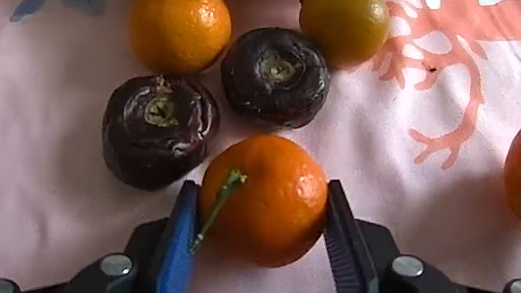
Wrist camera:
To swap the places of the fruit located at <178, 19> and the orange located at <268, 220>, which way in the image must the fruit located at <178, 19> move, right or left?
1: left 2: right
2
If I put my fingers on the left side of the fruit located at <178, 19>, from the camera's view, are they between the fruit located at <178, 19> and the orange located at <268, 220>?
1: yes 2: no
2
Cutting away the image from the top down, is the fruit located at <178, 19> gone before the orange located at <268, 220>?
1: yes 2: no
1
